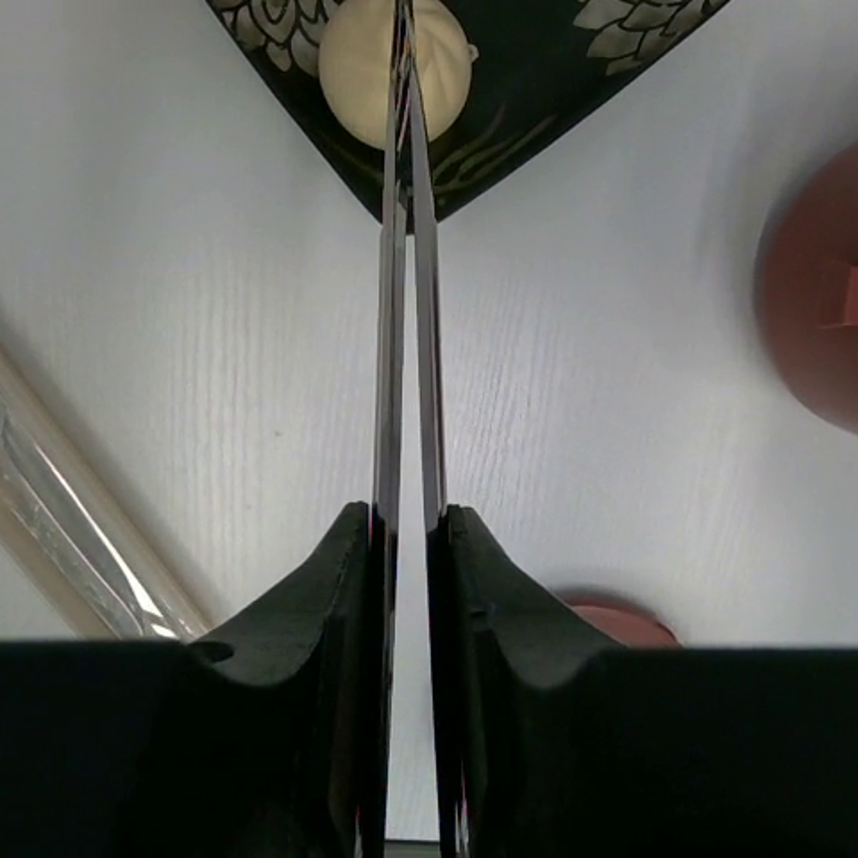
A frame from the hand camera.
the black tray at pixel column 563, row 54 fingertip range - 9 in
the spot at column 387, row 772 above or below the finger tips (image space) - below
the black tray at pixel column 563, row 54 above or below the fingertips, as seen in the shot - above
